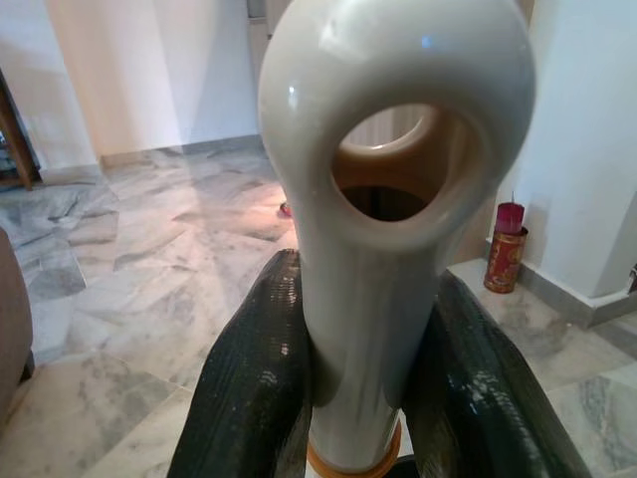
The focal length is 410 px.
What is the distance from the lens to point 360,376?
0.066 m

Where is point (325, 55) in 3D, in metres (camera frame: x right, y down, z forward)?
(0.000, -0.026, 0.058)

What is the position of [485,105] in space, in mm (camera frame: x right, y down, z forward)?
(25, -20, 62)

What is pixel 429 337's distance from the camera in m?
0.071

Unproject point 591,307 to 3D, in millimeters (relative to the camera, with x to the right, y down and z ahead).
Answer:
(773, 204, 1167)

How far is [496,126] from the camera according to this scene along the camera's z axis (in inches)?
2.56

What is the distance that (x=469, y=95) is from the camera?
6.1 cm

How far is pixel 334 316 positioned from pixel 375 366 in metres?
0.012

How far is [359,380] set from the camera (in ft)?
0.220

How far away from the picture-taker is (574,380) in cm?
103.9

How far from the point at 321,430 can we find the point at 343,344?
0.099 feet

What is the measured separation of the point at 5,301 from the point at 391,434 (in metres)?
1.102

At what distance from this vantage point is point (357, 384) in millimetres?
68

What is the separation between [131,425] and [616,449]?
3.633 feet

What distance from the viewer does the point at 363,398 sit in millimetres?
71

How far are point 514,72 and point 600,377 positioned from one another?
1.264 m

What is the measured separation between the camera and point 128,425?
3.159 ft

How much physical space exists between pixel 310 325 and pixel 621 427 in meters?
1.190
